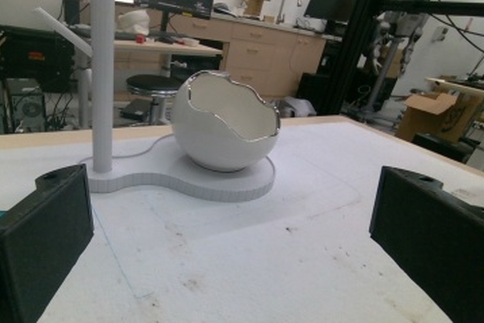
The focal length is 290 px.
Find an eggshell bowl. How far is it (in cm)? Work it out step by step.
Pixel: (239, 138)
Edge pixels: (175, 98), (270, 151)
Span in pixels = √((270 − 175)² + (151 − 98)²) = 109 px
Physical span ≈ 12.4 cm
Distance from the camera = focal length × physical span ÷ span in pixels = 290 × 12.4 ÷ 109 = 33.0 cm
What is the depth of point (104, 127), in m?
0.30
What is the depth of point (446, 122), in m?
2.21
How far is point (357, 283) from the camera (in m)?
0.25
